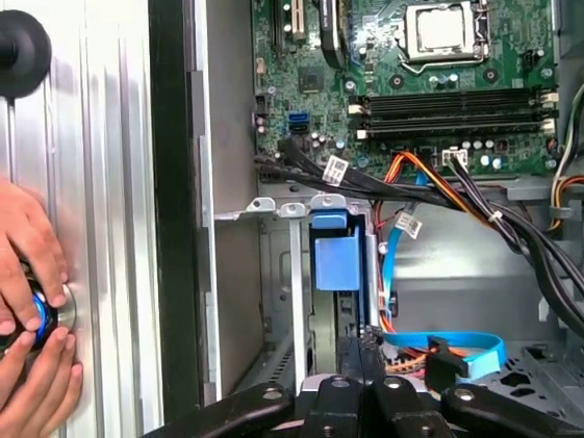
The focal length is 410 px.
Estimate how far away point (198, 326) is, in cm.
19.7
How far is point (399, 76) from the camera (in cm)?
33.9
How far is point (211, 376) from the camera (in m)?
0.201
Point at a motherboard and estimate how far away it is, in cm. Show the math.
Pixel: (397, 45)
Opposite edges: (255, 57), (554, 57)
Apparent size = 554 - 255 = 299 px
Actual size: about 24.5 cm
Depth = focal length * actual size / apparent size = 410 * 24.5 / 299 = 33.6 cm
